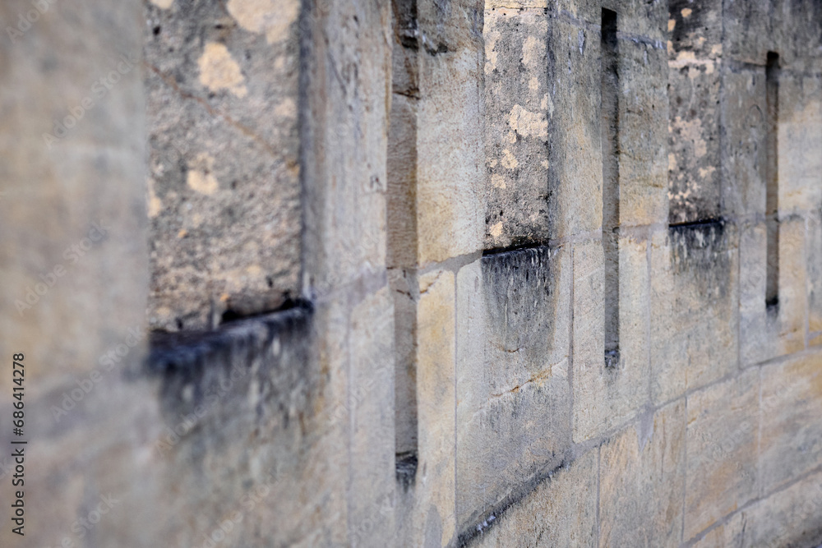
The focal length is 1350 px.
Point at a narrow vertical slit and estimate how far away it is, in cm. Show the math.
Position in the image: (610, 184)
Endpoints: (610, 11), (612, 366)
Apparent span = sqrt((612 - 610)**2 + (366 - 11)**2) = 355 px
Real span ~ 80.0 cm
Depth = focal length * real span / apparent span = 1350 * 80.0 / 355 = 304.2 cm
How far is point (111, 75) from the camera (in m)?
1.787
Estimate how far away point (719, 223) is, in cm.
354.6
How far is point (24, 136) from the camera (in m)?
1.527
